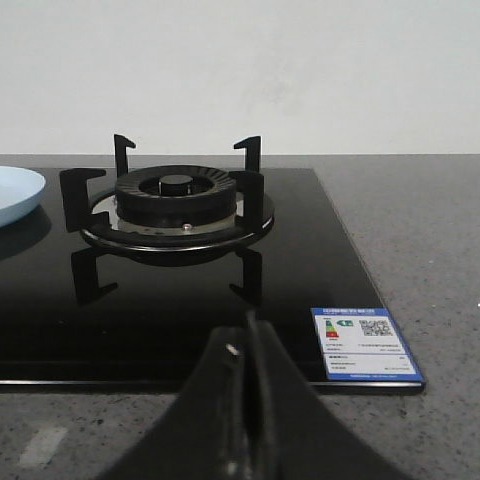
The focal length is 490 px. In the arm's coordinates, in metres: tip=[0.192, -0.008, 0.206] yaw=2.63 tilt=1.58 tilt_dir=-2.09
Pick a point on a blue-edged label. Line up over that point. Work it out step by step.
Blue-edged label: pixel (364, 345)
Where the gripper would land: below the picture
Offset right in the picture ≈ 0.063 m
Offset up in the picture ≈ 0.128 m
Picture right, in the arm's axes = (cos(yaw), sin(yaw)) = (cos(2.63), sin(2.63)) = (-0.872, 0.490)
Picture up, in the arm's axes = (-sin(yaw), cos(yaw)) = (-0.490, -0.872)
Move = offset right · picture right + offset up · picture up = 0.063 · (-0.872, 0.490) + 0.128 · (-0.490, -0.872) = (-0.118, -0.081) m
New position = tip + move = (0.192, -0.008) + (-0.118, -0.081) = (0.074, -0.089) m
Length of the move = √((-0.118)² + (-0.081)²) = 0.143 m
Lined up to begin with (within 0.02 m)? 0.143 ≥ 0.02, so no
